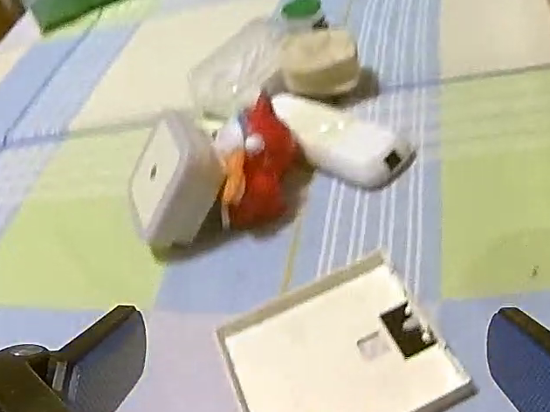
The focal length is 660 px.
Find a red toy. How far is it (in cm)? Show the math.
Position in the image: (253, 196)
Edges: (245, 228), (270, 100)
Size in pixels = sqrt((270 - 245)^2 + (228 - 100)^2) = 130 px
Real size: about 7.3 cm
Depth = focal length * real size / size in pixels = 660 * 7.3 / 130 = 37.1 cm
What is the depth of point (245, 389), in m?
0.28
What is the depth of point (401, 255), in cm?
31.4
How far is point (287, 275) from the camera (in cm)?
32.4
